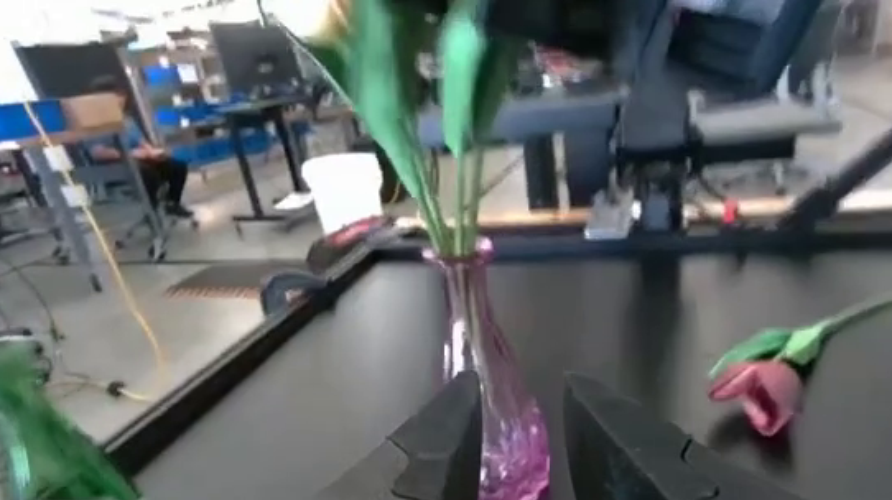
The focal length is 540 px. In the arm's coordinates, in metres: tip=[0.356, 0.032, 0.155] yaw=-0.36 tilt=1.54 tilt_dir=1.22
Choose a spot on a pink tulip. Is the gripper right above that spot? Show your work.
Pink tulip: at (764, 384)
Where the gripper would land: below the image
Offset right in the image ≈ 0.149 m
Offset up in the image ≈ 0.183 m
Image right, in the arm's axes = (cos(yaw), sin(yaw)) = (cos(-0.36), sin(-0.36)) = (0.936, -0.352)
Image up, in the arm's axes = (-sin(yaw), cos(yaw)) = (0.352, 0.936)
Move = offset right · image right + offset up · image up = 0.149 · (0.936, -0.352) + 0.183 · (0.352, 0.936) = (0.204, 0.119) m
New position = tip + move = (0.356, 0.032) + (0.204, 0.119) = (0.560, 0.151) m
Length of the move = √(0.204² + 0.119²) = 0.236 m
Lined up (within 0.02 m)? 0.236 ≥ 0.02, so no
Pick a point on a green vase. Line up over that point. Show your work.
Green vase: at (55, 467)
Where the gripper would land: below the image
Offset right in the image ≈ -0.252 m
Offset up in the image ≈ 0.136 m
Image right, in the arm's axes = (cos(yaw), sin(yaw)) = (cos(-0.36), sin(-0.36)) = (0.936, -0.352)
Image up, in the arm's axes = (-sin(yaw), cos(yaw)) = (0.352, 0.936)
Move = offset right · image right + offset up · image up = -0.252 · (0.936, -0.352) + 0.136 · (0.352, 0.936) = (-0.188, 0.216) m
New position = tip + move = (0.356, 0.032) + (-0.188, 0.216) = (0.168, 0.248) m
Length of the move = √((-0.188)² + 0.216²) = 0.286 m
Lined up before the move (within 0.02 m)? 0.286 ≥ 0.02, so no
